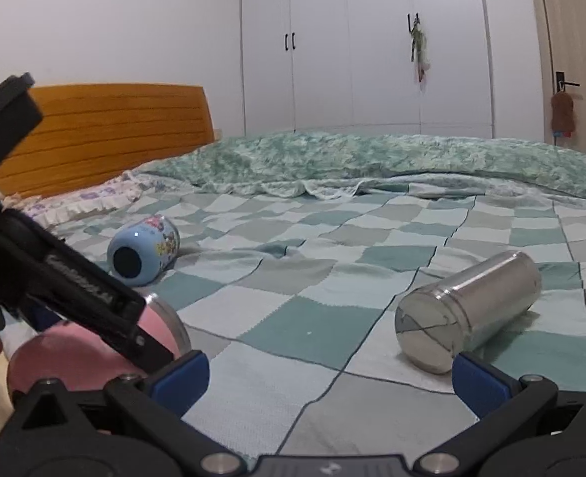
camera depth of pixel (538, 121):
166.8 centimeters
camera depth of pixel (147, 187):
134.8 centimeters
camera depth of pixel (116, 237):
47.5 centimeters
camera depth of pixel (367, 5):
200.1 centimeters
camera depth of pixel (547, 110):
161.9 centimeters
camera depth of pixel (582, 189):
73.9 centimeters
